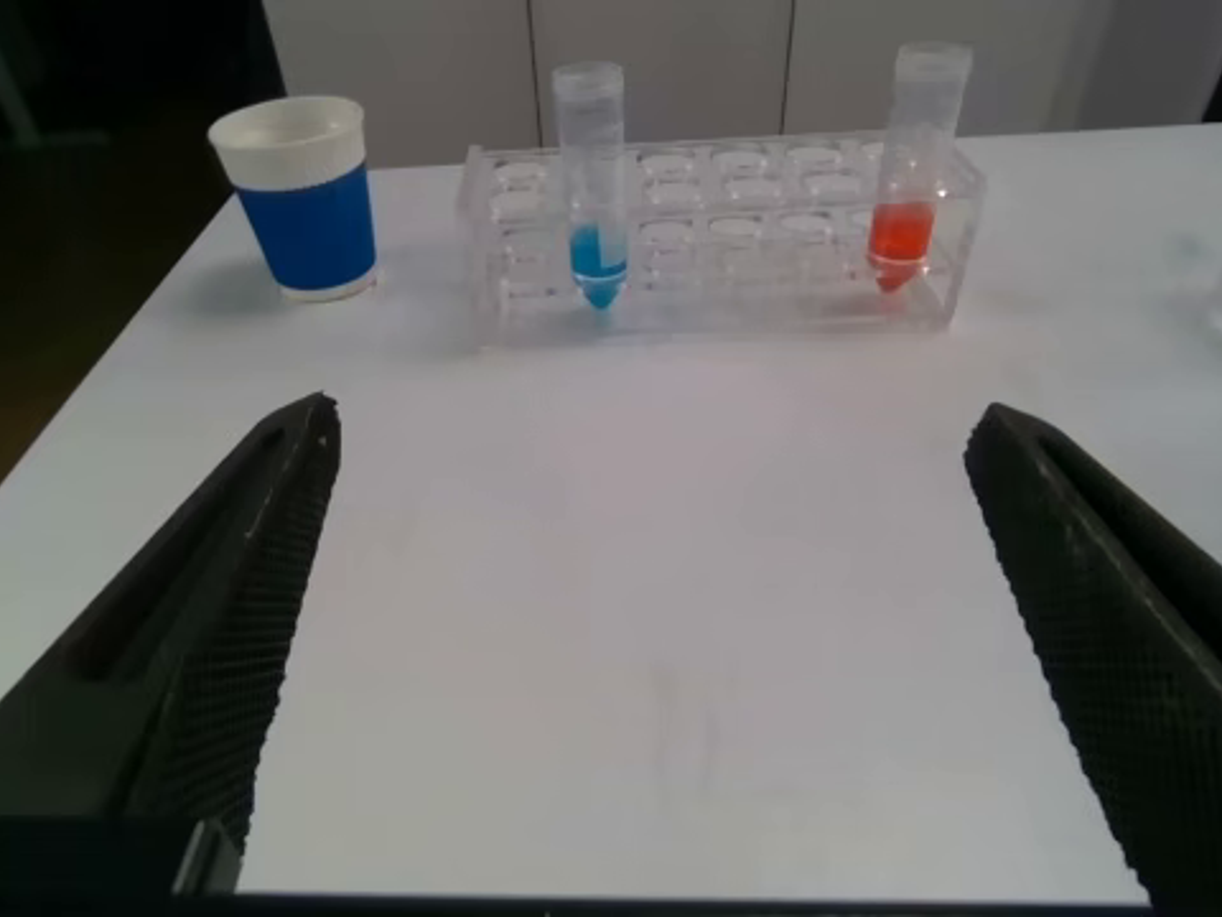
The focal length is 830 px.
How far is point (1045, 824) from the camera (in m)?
0.224
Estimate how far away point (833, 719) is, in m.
0.252
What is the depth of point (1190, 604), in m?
0.080
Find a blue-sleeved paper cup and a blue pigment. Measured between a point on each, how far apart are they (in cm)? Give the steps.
Blue-sleeved paper cup: pixel (322, 225), depth ≈ 43.1 cm
Blue pigment: pixel (599, 278), depth ≈ 39.7 cm
Offset across the image ≈ 14.9 cm
Depth offset = 43.1 - 39.7 = 3.4 cm
Total distance = sqrt(offset across the image^2 + depth offset^2) = sqrt(14.9^2 + 3.4^2) = 15.3 cm
